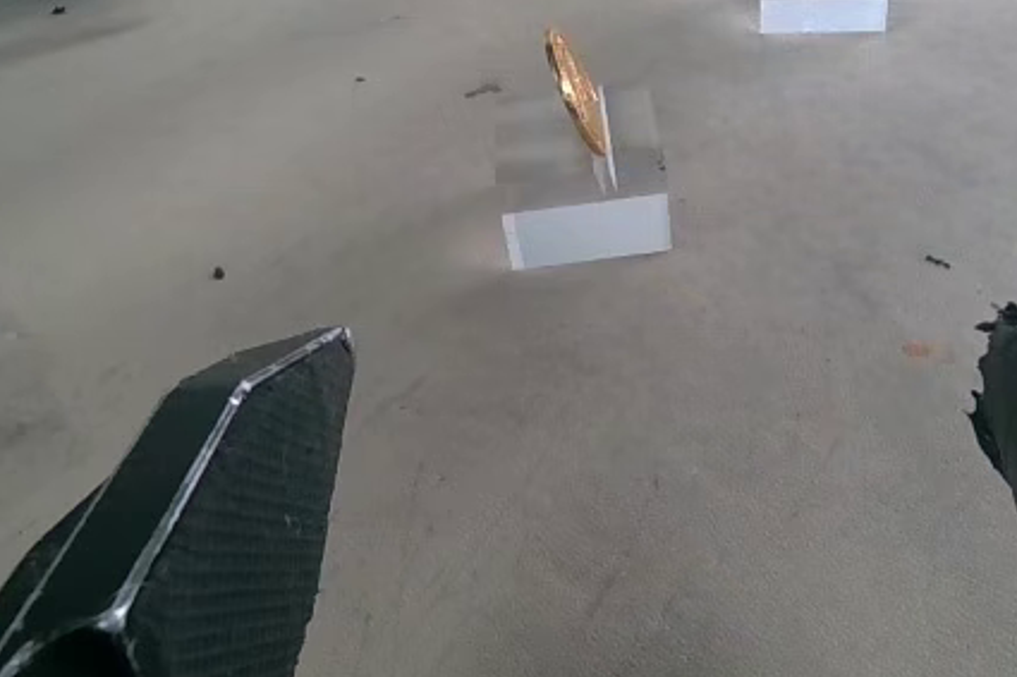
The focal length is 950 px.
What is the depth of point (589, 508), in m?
0.137
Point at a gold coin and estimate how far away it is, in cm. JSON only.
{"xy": [582, 96], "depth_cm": 16.9}
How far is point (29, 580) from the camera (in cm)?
6.0
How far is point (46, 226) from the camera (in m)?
0.202
